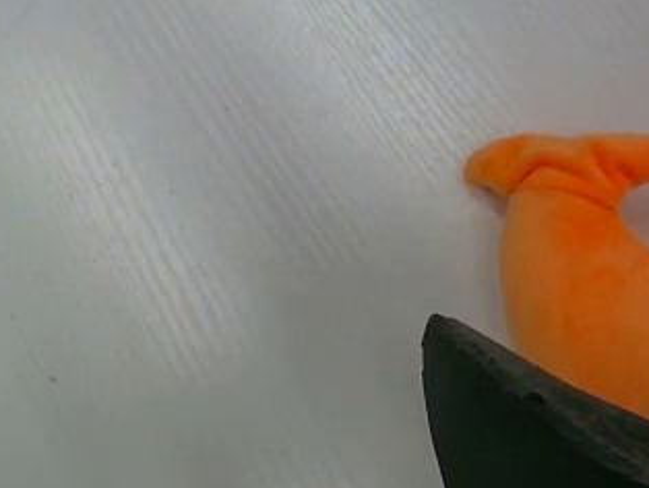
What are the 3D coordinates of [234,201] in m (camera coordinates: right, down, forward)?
(-0.033, -0.016, 0.297)

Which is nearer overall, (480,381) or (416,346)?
(480,381)

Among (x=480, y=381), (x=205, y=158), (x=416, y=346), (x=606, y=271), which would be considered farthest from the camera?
(x=205, y=158)

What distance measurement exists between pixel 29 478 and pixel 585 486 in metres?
0.263

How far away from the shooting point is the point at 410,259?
28.3 centimetres

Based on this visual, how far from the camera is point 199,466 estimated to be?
0.949 ft

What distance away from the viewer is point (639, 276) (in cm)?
23.1

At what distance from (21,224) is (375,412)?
6.09 inches

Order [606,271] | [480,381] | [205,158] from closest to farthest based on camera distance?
[480,381] < [606,271] < [205,158]

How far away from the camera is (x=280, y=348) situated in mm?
288

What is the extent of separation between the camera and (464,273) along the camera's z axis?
27.9 centimetres

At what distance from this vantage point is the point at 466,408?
0.127 metres

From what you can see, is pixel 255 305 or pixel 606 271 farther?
pixel 255 305

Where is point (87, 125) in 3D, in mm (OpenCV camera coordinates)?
(-93, -47, 312)

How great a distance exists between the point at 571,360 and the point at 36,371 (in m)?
0.193

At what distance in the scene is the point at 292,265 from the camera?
29.1 cm

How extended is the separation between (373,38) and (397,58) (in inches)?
0.47

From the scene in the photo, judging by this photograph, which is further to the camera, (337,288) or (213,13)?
(213,13)

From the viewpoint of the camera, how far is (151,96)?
0.308 metres

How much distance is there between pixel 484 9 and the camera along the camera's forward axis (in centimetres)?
28.8

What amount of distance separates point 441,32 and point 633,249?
0.332 ft

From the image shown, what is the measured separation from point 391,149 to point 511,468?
0.190m

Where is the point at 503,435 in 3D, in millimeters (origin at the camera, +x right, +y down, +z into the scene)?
(23, 25, 111)
